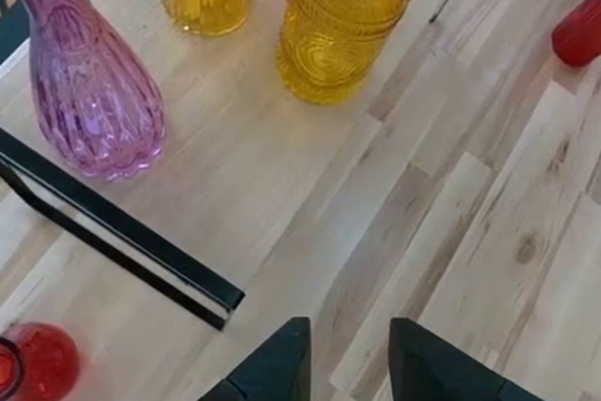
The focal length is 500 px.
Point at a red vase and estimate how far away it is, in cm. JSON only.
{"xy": [11, 369], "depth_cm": 31.5}
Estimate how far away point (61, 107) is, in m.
0.241
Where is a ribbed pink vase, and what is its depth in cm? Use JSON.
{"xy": [96, 90], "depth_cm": 23.8}
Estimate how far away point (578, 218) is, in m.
0.531
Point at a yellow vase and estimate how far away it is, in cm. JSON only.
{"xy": [347, 8], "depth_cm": 25.4}
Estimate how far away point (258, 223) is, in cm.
31.2
